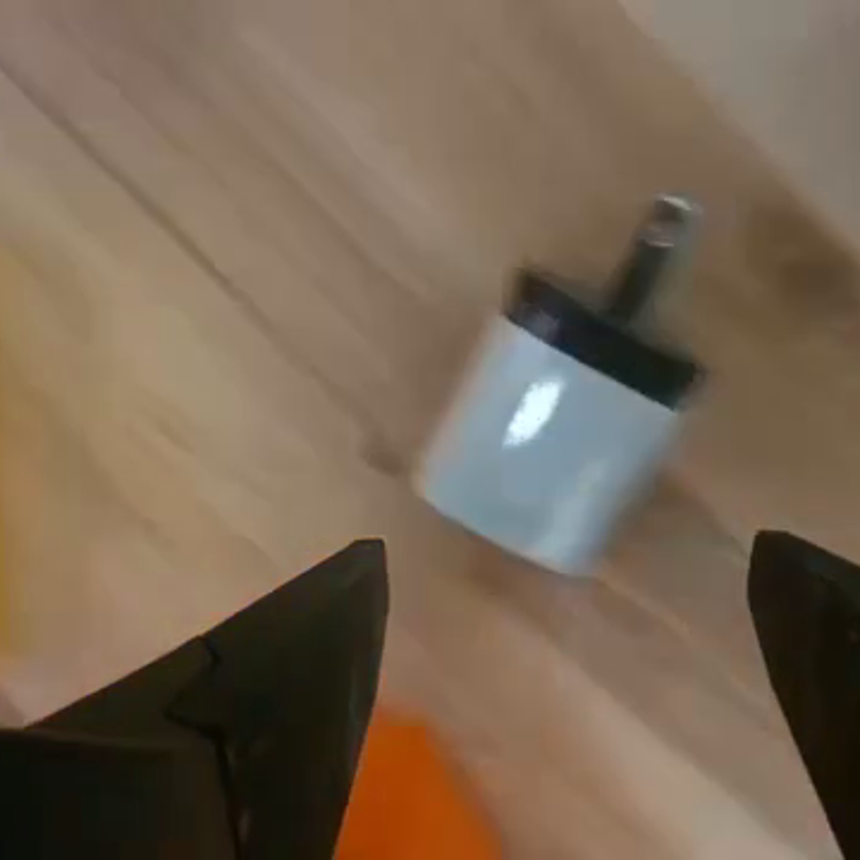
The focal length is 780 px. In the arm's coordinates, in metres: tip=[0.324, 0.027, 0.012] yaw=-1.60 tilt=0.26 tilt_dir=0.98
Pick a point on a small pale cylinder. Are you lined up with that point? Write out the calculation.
Small pale cylinder: pixel (550, 443)
Where the gripper would land: (578, 571)
Error right in the picture ≈ -0.004 m
Error up in the picture ≈ 0.020 m
Picture right, in the arm's axes = (cos(yaw), sin(yaw)) = (cos(-1.60), sin(-1.60)) = (-0.029, -1.000)
Picture up, in the arm's axes = (-sin(yaw), cos(yaw)) = (1.000, -0.029)
Move = error right * picture right + error up * picture up = -0.004 * (-0.029, -1.000) + 0.020 * (1.000, -0.029) = (0.020, 0.003) m
Goal = tip + move = (0.324, 0.027) + (0.020, 0.003) = (0.344, 0.030) m
Length of the move = sqrt(0.020^2 + 0.003^2) = 0.02022 m
Lined up (within 0.02 m)? 0.02022 >= 0.02, so no
